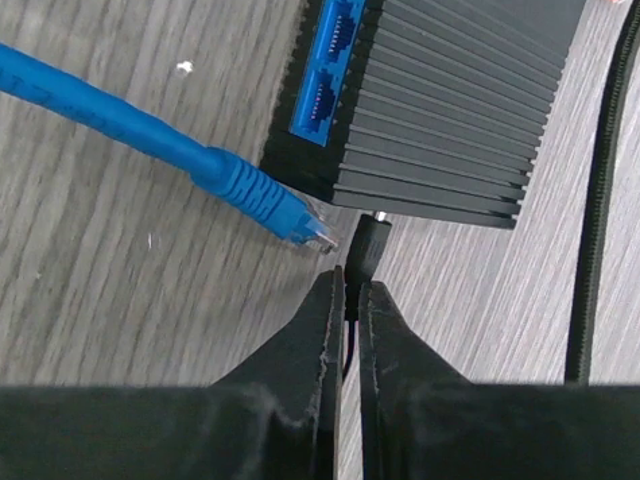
Prompt: What's the camera's distance to the point at column 606, row 18 in cm? Just the number.
Response: 19.7

Prompt: Is the point at column 109, row 124 in front of the point at column 557, row 251, as seen from the camera? Answer yes or no.
Response: Yes.

Prompt: Please identify which of the point at column 311, row 260 and the point at column 282, row 92 is nearest the camera.
Response: point at column 282, row 92

Prompt: Camera distance of the point at column 278, row 150 in cm? Just the number.
Response: 12.9

